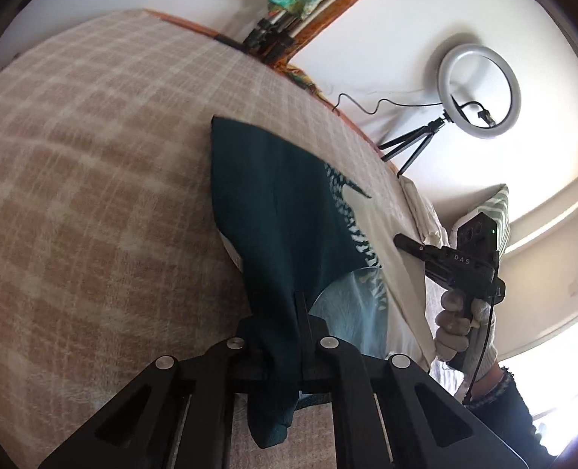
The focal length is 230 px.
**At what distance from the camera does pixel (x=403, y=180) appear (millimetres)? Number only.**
526

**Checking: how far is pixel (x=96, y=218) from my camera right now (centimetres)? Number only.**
9.1

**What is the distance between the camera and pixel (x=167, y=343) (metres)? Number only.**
0.093

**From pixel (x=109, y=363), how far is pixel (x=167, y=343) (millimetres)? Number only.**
33

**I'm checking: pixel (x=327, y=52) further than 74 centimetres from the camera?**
no

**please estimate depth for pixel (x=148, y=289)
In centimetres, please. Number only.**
9.8

